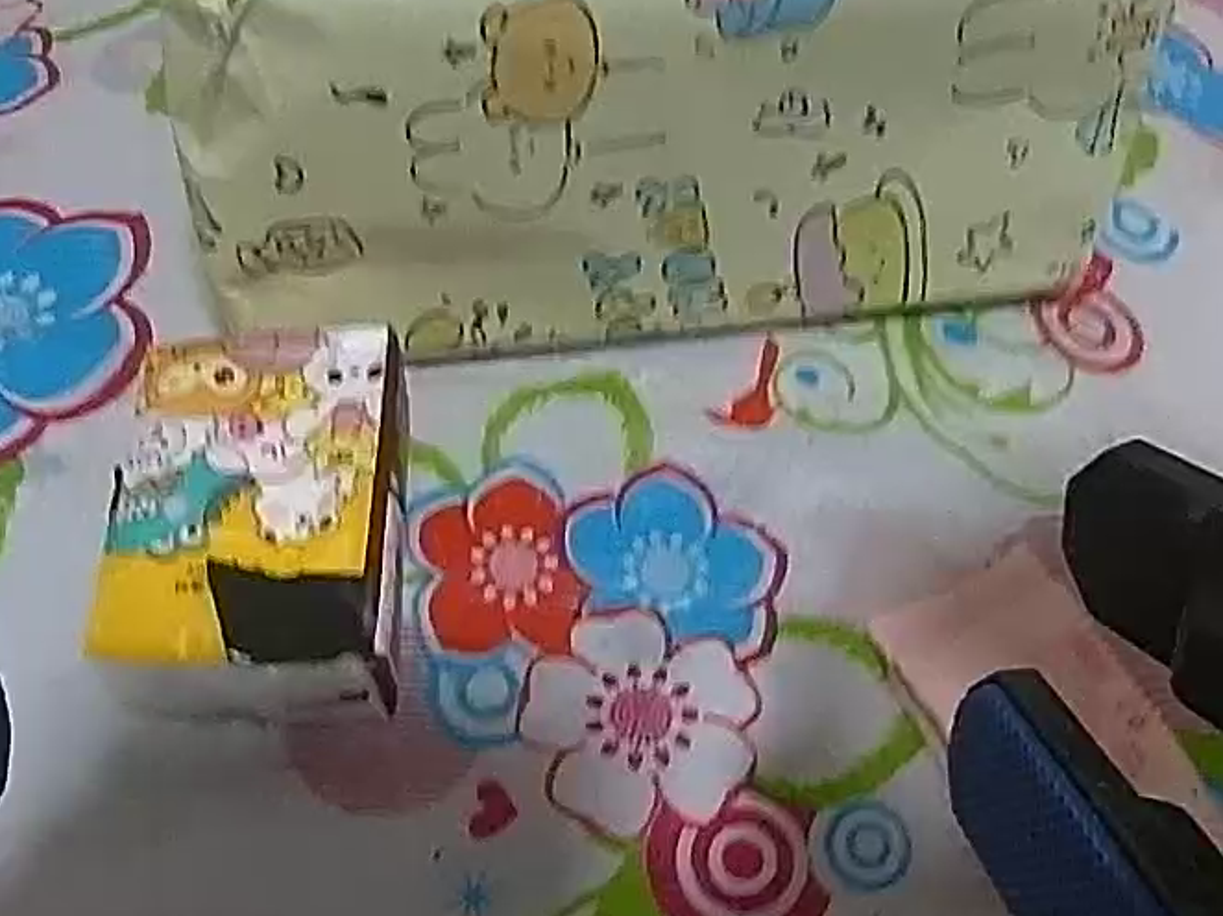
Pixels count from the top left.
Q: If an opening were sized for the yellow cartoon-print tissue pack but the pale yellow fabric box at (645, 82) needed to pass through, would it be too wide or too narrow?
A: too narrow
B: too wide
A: A
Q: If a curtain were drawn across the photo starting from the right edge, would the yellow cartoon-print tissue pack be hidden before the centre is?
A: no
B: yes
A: A
